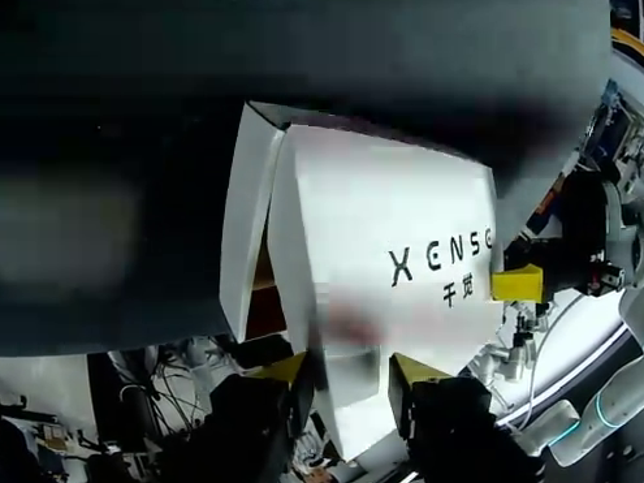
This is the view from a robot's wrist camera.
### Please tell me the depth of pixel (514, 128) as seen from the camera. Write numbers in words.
two hundred forty millimetres

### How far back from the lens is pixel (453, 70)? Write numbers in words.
one hundred fifty-five millimetres

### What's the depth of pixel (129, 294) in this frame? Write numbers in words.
one hundred fifty-four millimetres

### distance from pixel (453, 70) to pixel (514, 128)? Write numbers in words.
one hundred fifty-two millimetres

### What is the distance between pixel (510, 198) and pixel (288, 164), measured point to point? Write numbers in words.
four hundred twenty-three millimetres

